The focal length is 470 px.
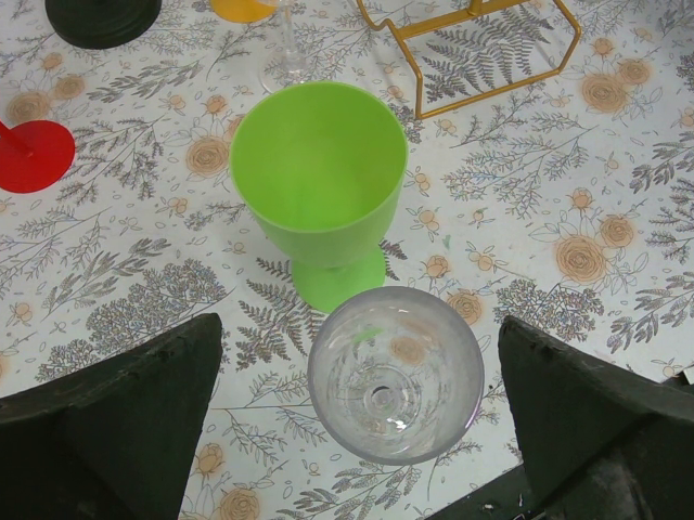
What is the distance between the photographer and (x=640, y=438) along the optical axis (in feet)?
0.231

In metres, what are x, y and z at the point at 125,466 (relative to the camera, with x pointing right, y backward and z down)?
(-0.043, -0.091, 0.040)

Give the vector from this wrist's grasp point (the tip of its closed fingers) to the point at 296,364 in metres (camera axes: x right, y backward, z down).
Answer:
(-0.041, -0.200, 0.058)

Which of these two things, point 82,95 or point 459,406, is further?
point 82,95

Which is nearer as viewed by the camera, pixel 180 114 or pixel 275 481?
pixel 275 481

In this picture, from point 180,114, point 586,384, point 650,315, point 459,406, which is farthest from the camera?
point 180,114

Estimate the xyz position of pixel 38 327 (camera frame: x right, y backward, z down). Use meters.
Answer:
(-0.239, -0.367, 0.053)

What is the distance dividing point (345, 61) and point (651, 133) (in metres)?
0.288

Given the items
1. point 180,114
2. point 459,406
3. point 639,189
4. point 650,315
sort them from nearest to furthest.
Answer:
1. point 459,406
2. point 650,315
3. point 639,189
4. point 180,114

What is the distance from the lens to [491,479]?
31.6cm

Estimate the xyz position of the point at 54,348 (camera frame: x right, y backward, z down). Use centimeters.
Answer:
(-22.3, -36.1, 6.8)

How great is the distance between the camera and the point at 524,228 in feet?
1.247

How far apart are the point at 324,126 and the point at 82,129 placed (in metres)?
0.291

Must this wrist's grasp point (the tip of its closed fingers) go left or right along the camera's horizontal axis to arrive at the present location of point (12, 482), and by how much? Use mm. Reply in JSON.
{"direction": "left", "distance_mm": 48}

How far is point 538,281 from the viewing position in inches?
14.32

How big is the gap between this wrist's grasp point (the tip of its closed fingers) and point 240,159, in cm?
11.8

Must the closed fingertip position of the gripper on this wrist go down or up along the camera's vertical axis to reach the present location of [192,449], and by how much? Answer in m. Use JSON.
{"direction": "down", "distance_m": 0.030}

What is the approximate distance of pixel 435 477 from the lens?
317 mm

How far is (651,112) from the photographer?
0.415 meters

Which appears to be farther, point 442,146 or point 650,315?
point 442,146

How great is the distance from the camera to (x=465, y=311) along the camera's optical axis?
358 mm

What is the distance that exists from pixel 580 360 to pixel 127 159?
0.416m

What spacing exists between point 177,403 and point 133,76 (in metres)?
0.427

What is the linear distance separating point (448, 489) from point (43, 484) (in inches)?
11.75

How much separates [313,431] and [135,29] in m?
0.415

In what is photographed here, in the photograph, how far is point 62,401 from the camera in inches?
3.12

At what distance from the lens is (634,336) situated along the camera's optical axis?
13.58 inches
